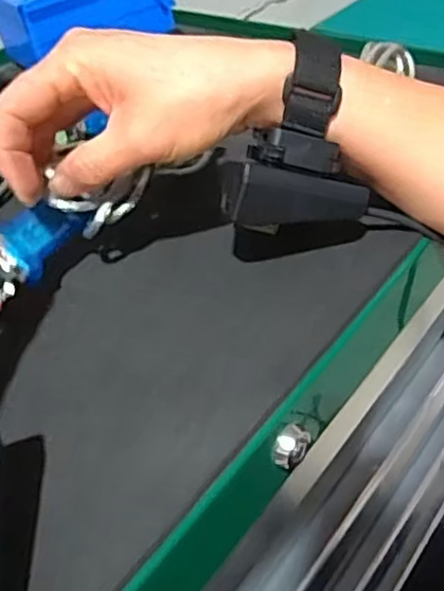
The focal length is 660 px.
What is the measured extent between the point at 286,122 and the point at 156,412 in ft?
0.487

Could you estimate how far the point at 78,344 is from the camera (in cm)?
34.0

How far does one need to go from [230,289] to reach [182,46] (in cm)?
12.0

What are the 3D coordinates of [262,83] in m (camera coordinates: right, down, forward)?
(0.020, -0.098, 0.310)

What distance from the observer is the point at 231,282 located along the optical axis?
0.358 metres

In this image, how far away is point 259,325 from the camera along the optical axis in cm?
32.8

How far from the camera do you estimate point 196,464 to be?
0.273 meters

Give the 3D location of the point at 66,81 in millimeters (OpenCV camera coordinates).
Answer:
(-68, -97, 317)

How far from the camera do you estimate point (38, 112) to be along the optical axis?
0.325m

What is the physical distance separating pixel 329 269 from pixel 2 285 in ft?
0.543

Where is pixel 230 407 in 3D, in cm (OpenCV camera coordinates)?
(0.5, 4.9, 29.1)

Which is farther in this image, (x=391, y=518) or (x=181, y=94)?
(x=391, y=518)

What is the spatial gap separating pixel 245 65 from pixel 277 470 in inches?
7.30

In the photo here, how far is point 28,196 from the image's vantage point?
33.2cm

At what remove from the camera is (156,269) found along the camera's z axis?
14.87 inches

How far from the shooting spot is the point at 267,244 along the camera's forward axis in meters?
0.365

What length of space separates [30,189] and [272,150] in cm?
11.6

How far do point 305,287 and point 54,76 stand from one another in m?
0.153

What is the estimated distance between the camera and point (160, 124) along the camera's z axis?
31.1cm
